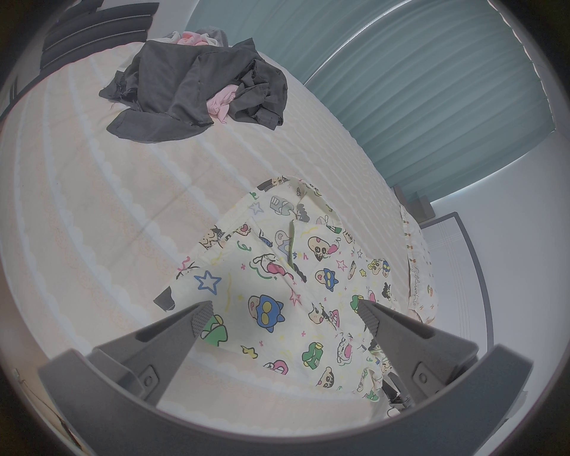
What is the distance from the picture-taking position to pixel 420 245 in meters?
0.741

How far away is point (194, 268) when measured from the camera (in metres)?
0.151

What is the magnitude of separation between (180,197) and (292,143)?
0.327 m

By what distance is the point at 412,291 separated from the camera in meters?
0.568

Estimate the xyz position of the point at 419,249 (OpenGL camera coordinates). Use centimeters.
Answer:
(79.1, -12.9, -71.5)

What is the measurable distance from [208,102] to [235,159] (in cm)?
14.1

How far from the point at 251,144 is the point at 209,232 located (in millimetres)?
211

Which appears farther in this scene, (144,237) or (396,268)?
(396,268)

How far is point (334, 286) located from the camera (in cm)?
27.9

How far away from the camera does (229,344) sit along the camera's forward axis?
0.442 feet

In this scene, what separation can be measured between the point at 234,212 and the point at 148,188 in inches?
4.82

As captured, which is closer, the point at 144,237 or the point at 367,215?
the point at 144,237

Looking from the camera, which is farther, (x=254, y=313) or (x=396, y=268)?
(x=396, y=268)

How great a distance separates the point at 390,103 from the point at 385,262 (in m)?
1.296

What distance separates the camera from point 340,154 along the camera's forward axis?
23.62 inches

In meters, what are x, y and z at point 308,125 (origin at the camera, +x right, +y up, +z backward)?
(0.094, 0.394, -0.521)

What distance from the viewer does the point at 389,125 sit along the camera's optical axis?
982 mm

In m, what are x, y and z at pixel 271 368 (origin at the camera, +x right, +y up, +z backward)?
(-0.015, -0.176, -0.150)

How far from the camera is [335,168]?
0.496 metres

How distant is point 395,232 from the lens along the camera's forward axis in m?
0.715

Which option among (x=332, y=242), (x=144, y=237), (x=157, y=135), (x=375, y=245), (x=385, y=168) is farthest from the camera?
(x=385, y=168)

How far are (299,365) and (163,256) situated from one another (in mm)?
234

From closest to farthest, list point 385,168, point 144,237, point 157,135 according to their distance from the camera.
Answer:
point 144,237, point 157,135, point 385,168
